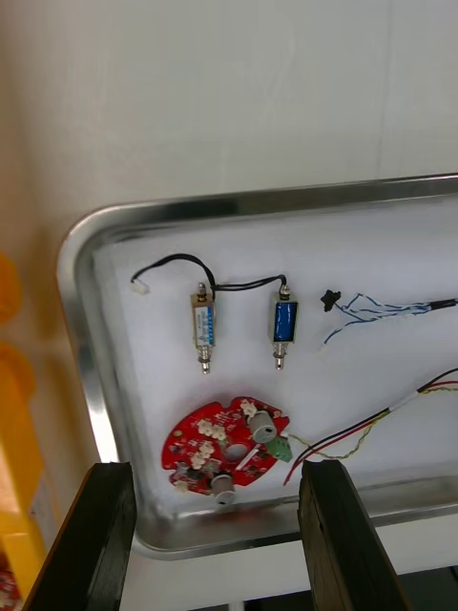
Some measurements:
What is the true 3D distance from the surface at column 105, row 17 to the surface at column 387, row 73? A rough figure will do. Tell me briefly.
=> Close to 15 cm.
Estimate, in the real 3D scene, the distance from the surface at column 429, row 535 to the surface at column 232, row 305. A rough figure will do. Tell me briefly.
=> About 30 cm.
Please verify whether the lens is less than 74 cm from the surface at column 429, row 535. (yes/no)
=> Yes.
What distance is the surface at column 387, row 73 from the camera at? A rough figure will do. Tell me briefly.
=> It's about 21 cm away.
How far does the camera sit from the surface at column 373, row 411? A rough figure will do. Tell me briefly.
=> 28 cm or so.
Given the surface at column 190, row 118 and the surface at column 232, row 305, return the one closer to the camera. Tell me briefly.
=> Pretty sure it's the surface at column 190, row 118.
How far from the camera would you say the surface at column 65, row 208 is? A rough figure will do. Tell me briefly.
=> Depth: 21 cm.
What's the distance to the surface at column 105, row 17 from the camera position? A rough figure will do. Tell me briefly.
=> Around 18 cm.
